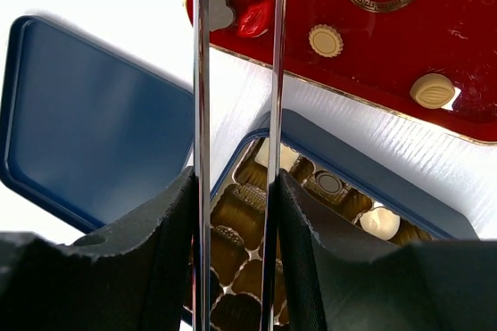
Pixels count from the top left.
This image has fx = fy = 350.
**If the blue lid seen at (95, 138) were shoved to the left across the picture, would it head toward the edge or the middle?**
the edge

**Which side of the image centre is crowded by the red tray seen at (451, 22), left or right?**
right

